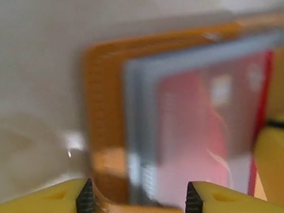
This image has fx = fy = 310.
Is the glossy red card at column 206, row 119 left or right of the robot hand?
right
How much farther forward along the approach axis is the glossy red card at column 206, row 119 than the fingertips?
25 millimeters
